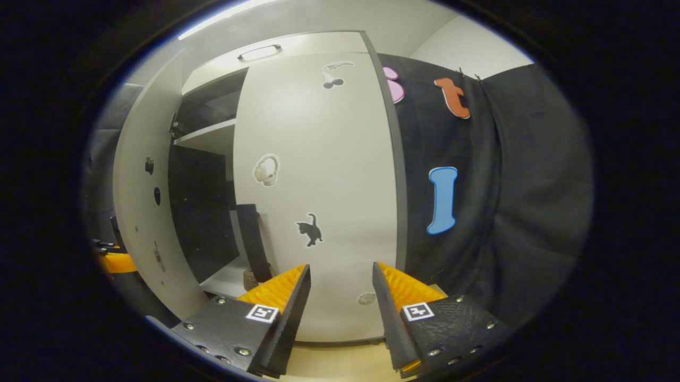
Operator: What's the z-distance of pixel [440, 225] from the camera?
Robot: I'd say 8.3 in.
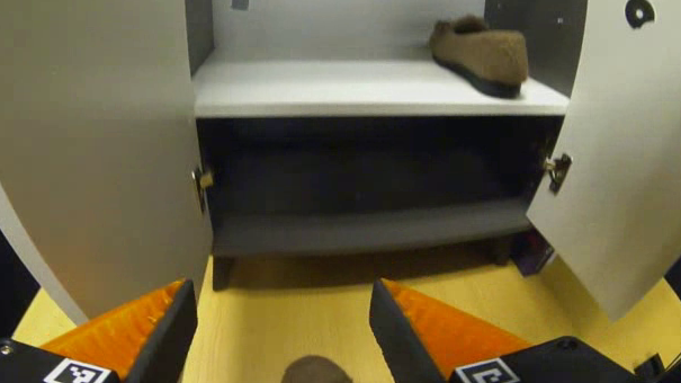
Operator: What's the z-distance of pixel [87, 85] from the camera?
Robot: I'd say 4.7 in.
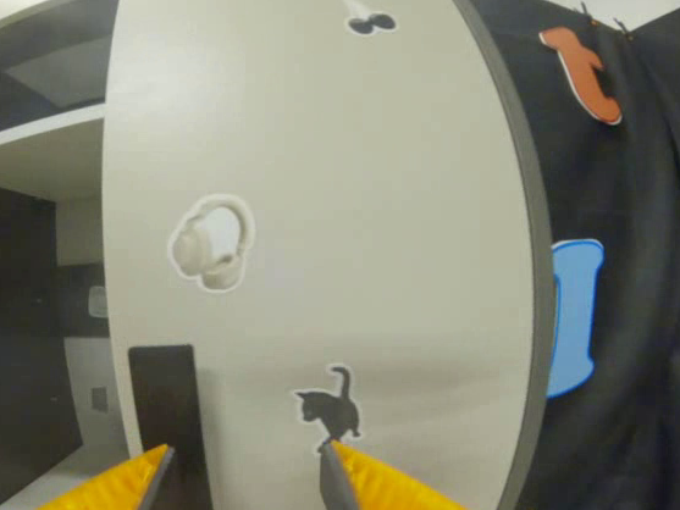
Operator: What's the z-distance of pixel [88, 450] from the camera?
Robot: I'd say 17.1 in.
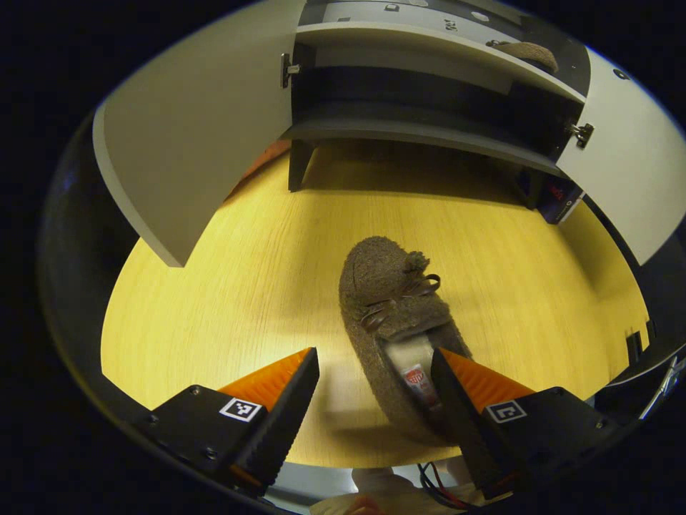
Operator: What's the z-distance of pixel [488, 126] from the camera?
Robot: I'd say 12.2 in.
